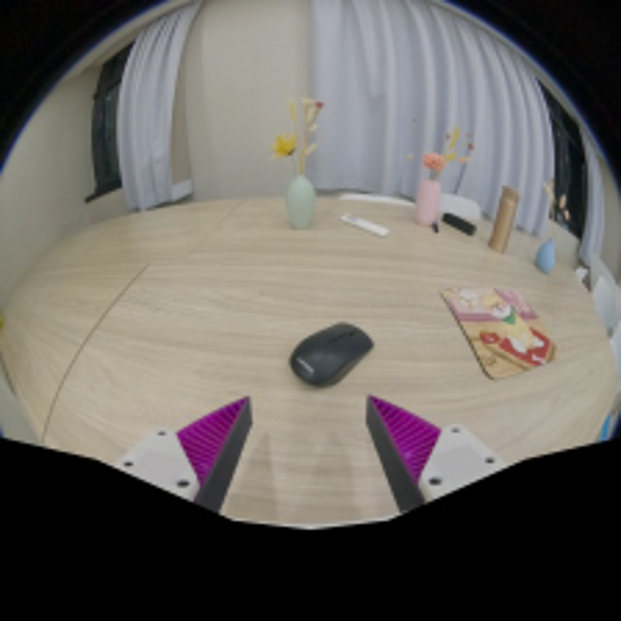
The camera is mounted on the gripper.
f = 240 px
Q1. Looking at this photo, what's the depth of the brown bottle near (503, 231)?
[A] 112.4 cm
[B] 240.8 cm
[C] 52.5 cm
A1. [C] 52.5 cm

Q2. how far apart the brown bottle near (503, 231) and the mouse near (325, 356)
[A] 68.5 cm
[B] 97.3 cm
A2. [A] 68.5 cm

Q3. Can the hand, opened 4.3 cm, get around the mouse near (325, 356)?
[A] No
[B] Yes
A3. [A] No

